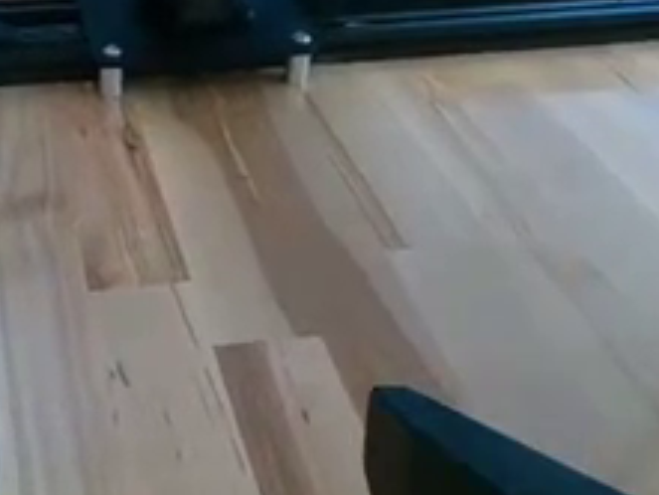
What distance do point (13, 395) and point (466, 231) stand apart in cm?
22.2

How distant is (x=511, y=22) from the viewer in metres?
0.617

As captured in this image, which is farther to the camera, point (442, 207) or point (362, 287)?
point (442, 207)

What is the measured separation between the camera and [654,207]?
49.9 centimetres

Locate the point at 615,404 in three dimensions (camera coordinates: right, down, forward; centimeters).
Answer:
(10.2, 5.8, 38.9)

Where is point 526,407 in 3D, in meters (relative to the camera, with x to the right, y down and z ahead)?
(0.069, 0.059, 0.380)

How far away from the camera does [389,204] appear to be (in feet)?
1.556

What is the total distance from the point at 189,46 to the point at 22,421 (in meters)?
0.264

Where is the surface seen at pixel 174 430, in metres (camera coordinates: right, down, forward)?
(-0.055, 0.066, 0.342)

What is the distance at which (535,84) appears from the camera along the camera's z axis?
0.588 metres

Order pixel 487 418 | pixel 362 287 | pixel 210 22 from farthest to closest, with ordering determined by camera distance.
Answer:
pixel 210 22 → pixel 362 287 → pixel 487 418

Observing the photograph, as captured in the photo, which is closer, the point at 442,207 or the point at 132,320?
the point at 132,320

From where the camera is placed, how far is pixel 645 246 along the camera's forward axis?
47.3 centimetres

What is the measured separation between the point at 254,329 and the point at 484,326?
0.303 feet

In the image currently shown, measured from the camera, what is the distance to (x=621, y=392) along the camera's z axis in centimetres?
39.4

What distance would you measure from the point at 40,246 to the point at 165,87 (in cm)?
15.8

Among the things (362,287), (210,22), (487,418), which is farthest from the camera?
(210,22)

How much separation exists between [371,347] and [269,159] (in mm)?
138

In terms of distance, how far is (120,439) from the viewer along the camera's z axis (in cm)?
33.5

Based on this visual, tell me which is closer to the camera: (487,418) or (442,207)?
(487,418)

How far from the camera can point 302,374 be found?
1.234 ft

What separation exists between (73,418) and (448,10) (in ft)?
1.270

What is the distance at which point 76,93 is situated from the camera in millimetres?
523
